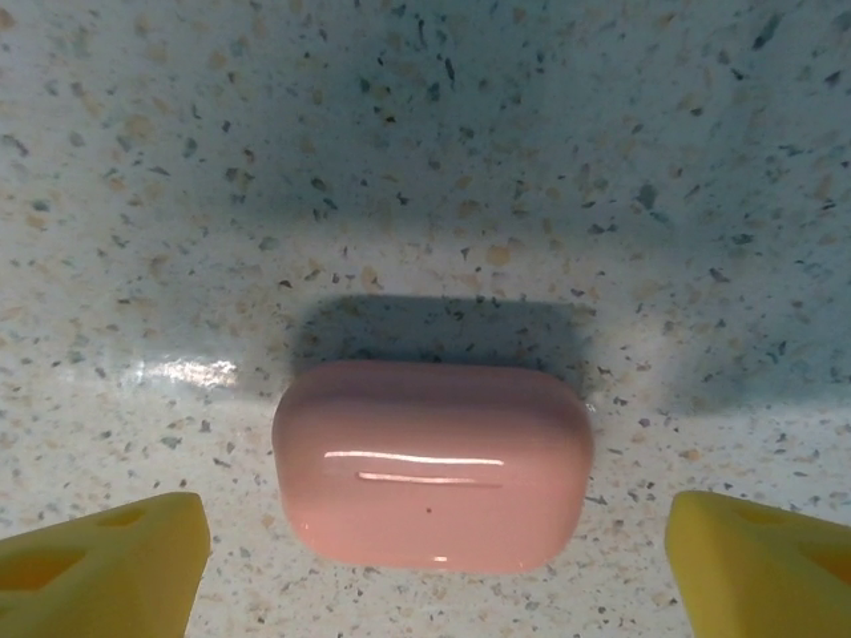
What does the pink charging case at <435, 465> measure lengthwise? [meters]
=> about 0.057 meters
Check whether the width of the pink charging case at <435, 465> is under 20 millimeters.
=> no
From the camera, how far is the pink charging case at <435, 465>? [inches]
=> about 3.5 inches
